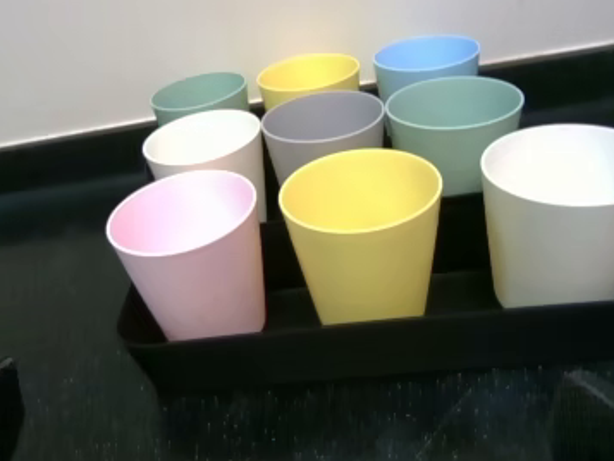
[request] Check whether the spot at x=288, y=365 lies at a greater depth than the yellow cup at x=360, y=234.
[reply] Yes.
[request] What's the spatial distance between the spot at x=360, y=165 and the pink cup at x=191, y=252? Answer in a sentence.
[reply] The distance separating the spot at x=360, y=165 and the pink cup at x=191, y=252 is roughly 10.7 centimeters.
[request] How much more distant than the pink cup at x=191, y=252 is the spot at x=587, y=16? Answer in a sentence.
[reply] The spot at x=587, y=16 sits deeper in the scene than the pink cup at x=191, y=252, by 24.3 centimeters.
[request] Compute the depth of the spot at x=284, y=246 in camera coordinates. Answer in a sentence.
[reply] The estimated depth of the spot at x=284, y=246 from the camera is 34.1 centimeters.
